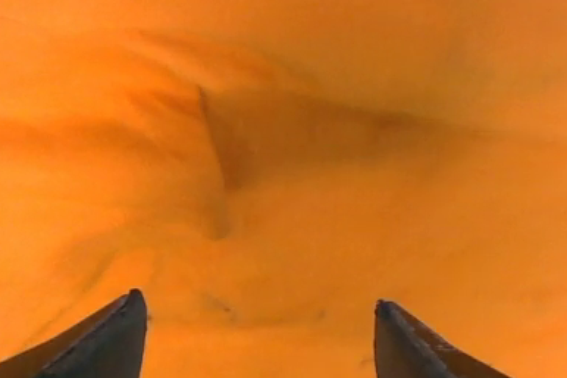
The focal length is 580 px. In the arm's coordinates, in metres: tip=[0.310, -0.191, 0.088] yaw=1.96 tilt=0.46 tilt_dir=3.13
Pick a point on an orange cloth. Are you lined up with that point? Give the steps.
Orange cloth: pixel (272, 106)
Where the gripper would land: (229, 202)
Gap right in the image ≈ 0.016 m
Gap up in the image ≈ 0.036 m
Image right, in the arm's axes = (cos(yaw), sin(yaw)) = (cos(1.96), sin(1.96)) = (-0.379, 0.925)
Image up, in the arm's axes = (-sin(yaw), cos(yaw)) = (-0.925, -0.379)
Move = gap right * image right + gap up * image up = 0.016 * (-0.379, 0.925) + 0.036 * (-0.925, -0.379) = (-0.039, 0.001) m
Target = tip + move = (0.310, -0.191) + (-0.039, 0.001) = (0.271, -0.190) m
Distance to move = sqrt((-0.039)^2 + 0.001^2) = 0.039 m
Lined up (within 0.02 m)? 0.039 >= 0.02, so no
